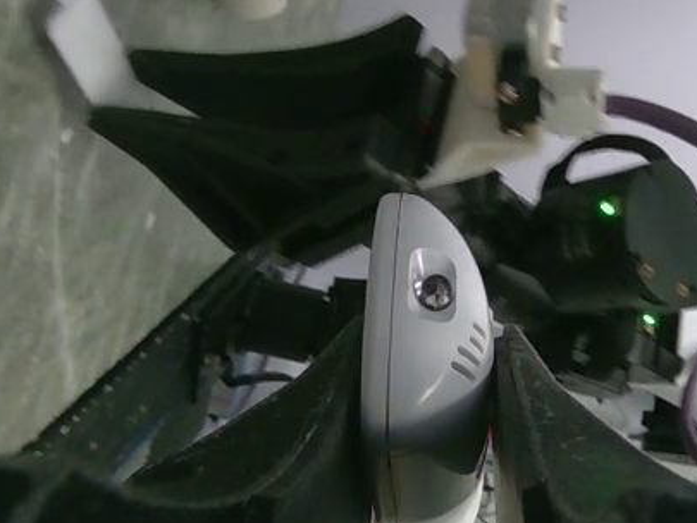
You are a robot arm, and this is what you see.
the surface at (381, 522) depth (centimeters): 12.2
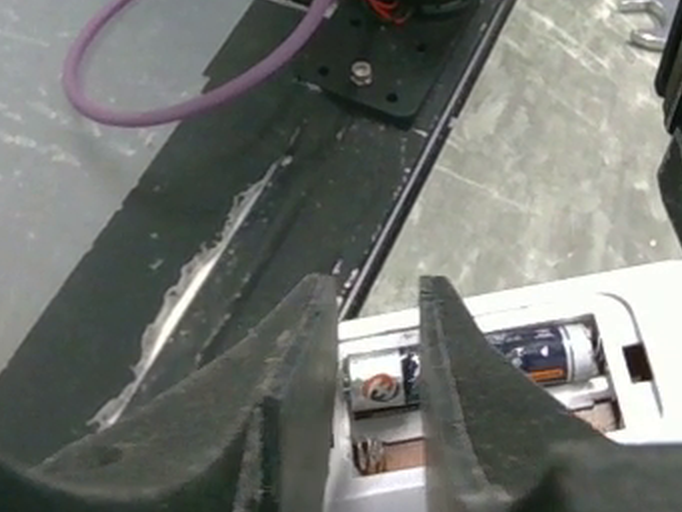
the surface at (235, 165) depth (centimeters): 43.7
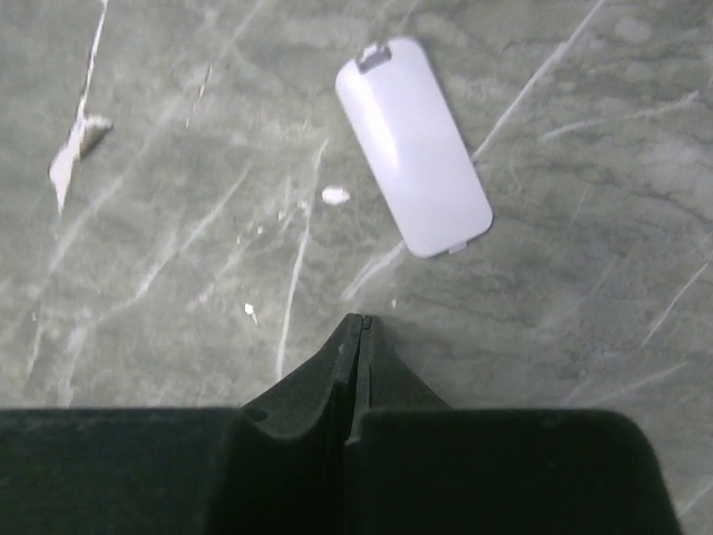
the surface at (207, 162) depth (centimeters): 15.2
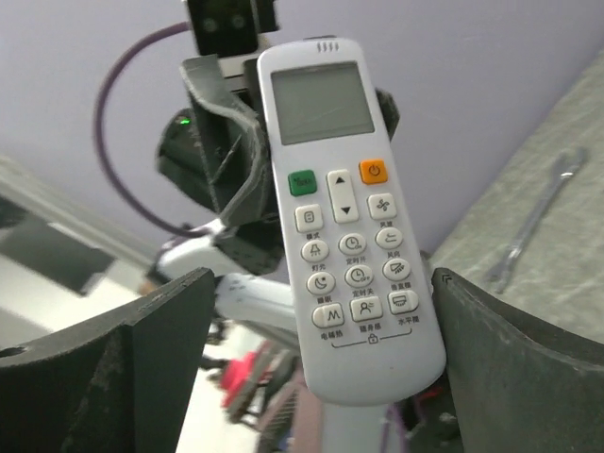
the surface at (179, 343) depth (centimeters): 11.9
